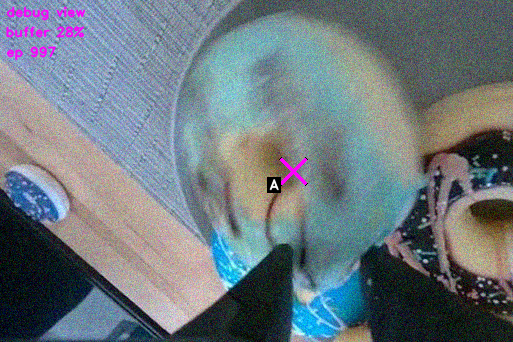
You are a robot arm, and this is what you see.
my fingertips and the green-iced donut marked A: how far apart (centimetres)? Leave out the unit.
3.2

